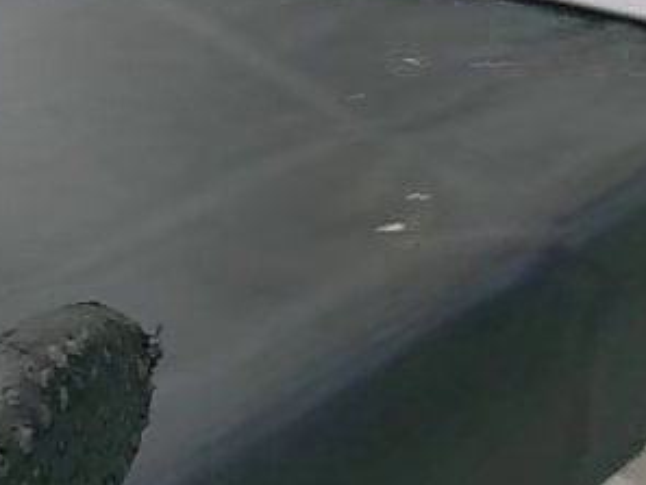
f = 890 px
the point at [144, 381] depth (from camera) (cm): 10.1
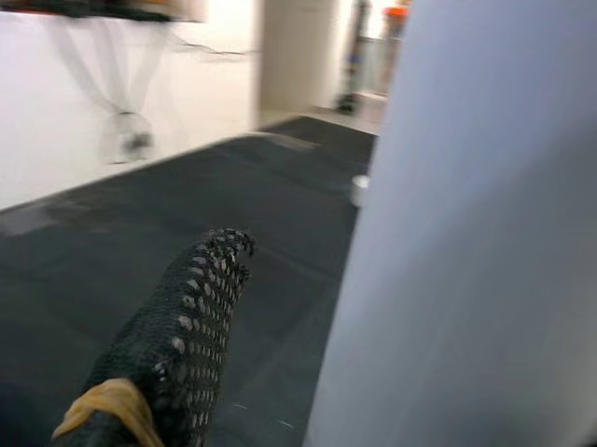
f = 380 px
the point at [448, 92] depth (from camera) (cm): 6.1
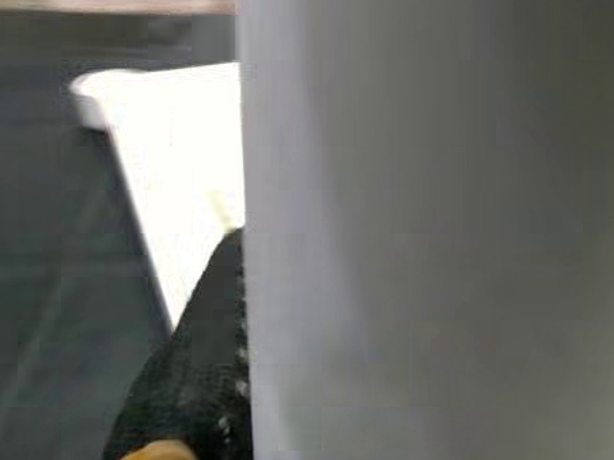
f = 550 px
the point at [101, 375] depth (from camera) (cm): 28.0
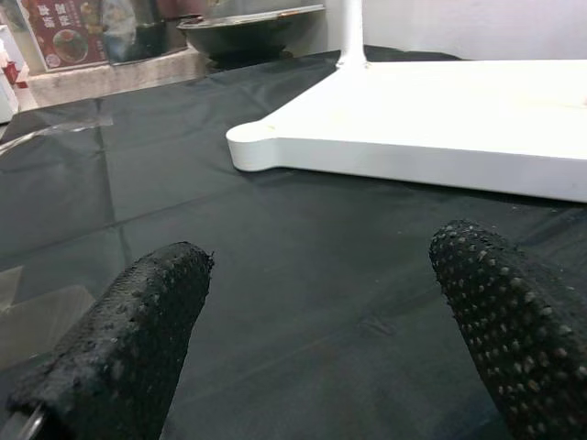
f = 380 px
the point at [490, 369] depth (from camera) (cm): 7.5
